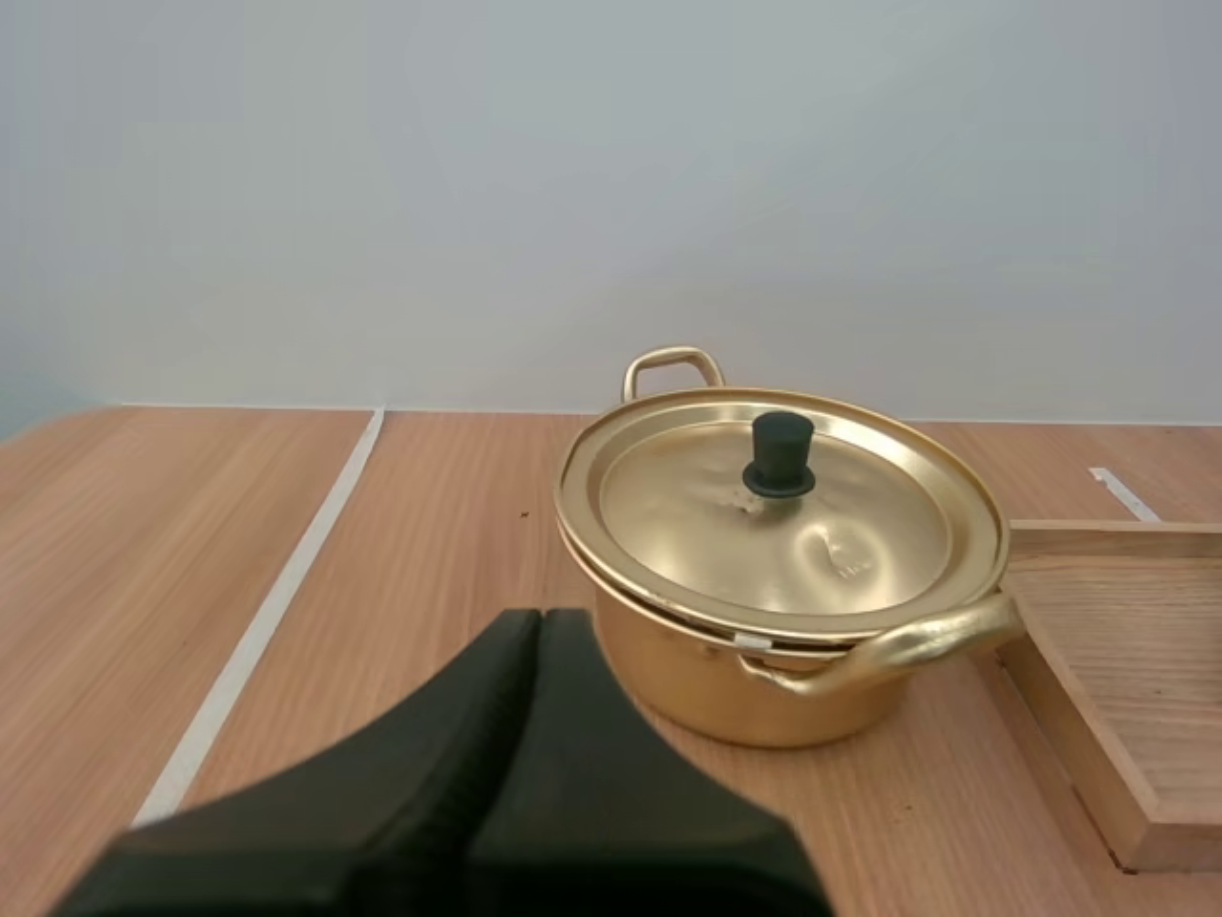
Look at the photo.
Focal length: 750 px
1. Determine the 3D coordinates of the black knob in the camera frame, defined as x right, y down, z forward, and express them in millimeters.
(55, 0, 271)
